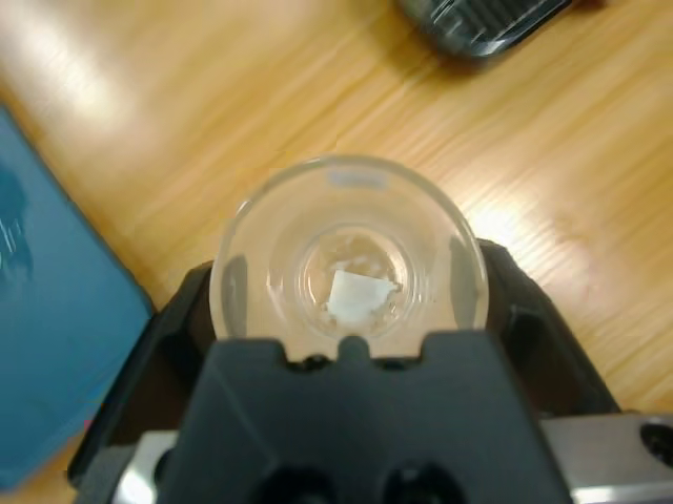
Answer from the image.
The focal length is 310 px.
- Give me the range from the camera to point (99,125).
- 17.3 centimetres
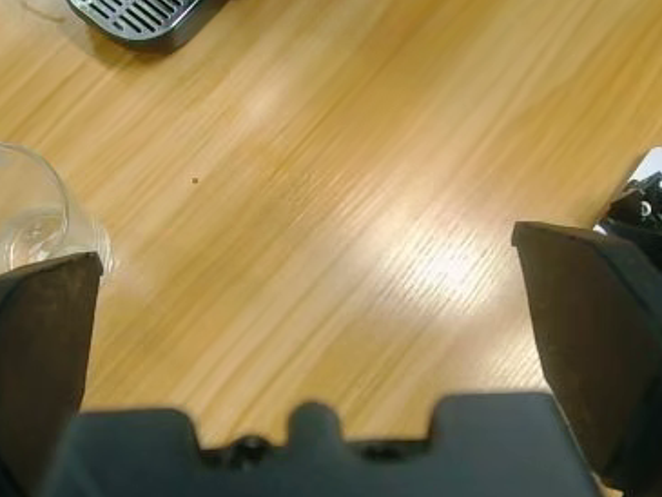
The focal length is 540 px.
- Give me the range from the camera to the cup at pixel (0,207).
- 32.2 centimetres
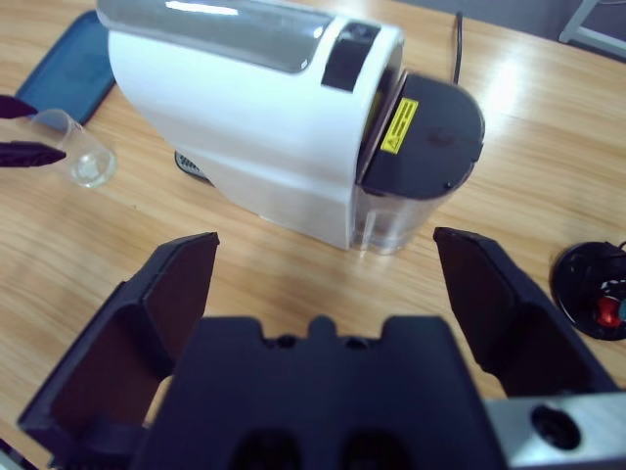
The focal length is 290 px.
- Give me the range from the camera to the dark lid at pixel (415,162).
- 20.0 centimetres
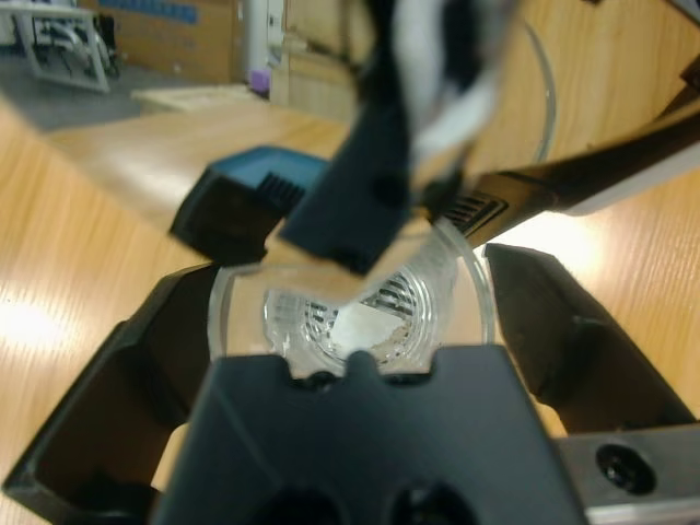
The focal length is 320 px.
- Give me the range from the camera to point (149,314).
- 7.8 centimetres
